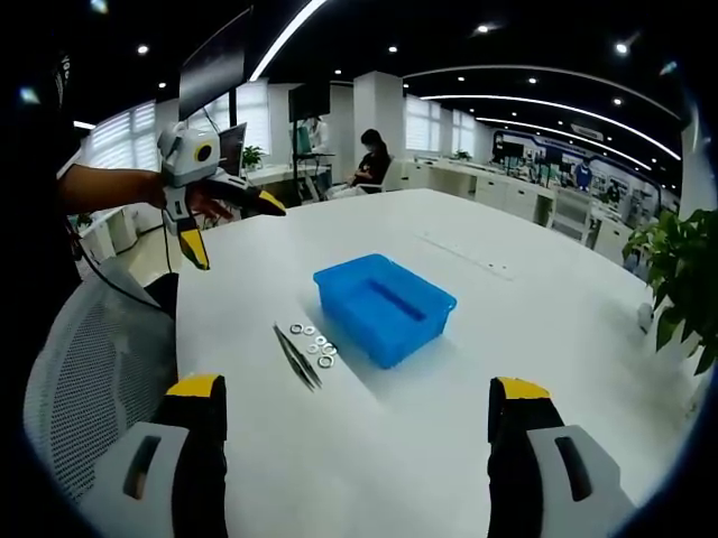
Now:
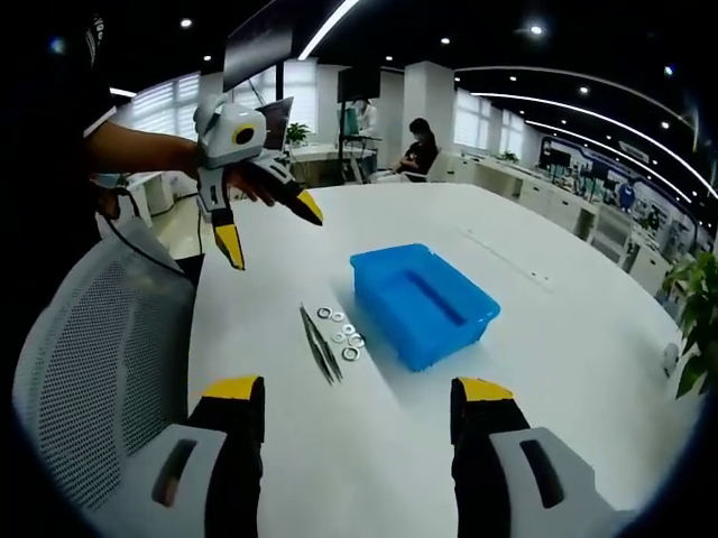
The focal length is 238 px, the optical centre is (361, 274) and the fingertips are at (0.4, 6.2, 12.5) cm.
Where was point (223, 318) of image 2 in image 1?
[204, 345]
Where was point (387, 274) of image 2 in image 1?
[350, 285]
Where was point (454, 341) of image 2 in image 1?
[419, 337]
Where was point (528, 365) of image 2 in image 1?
[494, 349]
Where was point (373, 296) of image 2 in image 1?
[339, 307]
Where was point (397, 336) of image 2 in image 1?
[366, 340]
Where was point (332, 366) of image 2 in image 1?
[311, 375]
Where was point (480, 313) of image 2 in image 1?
[439, 308]
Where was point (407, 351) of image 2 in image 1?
[377, 352]
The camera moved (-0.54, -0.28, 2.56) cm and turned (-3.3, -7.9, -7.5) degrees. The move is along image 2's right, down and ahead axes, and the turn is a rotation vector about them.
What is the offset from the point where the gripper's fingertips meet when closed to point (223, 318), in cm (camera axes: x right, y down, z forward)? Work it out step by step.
Match in image 1: (204, 345)
Lens distortion: too large to triangulate
Depth ~ 27.1 cm
Right of the camera ~ -18.1 cm
Down from the camera ~ 5.8 cm
From the fingertips = (right, down, depth) - fingertips = (-18.1, 5.8, 27.1) - (0.4, 6.2, 12.5) = (-18.5, -0.4, 14.6) cm
Between the fingers? no
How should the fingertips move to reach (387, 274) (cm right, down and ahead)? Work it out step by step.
Match in image 1: (350, 285)
Lens distortion: small
With the camera's turn undone = (350, 285) rotated by (3.3, 7.9, 7.5) degrees = (382, 272)
Shift in x = 382 - 387 = -5 px, too small to triangulate
Depth ~ 35.1 cm
Right of the camera = (x - centre x) * depth / focal length = (387 - 361) * 35.1 / 238 = 3.8 cm
Down from the camera = (y - centre y) * depth / focal length = (274 - 274) * 35.1 / 238 = 0.0 cm
From the fingertips = (right, down, depth) - fingertips = (3.8, 0.0, 35.1) - (0.4, 6.2, 12.5) = (3.4, -6.2, 22.6) cm
Between the fingers? no
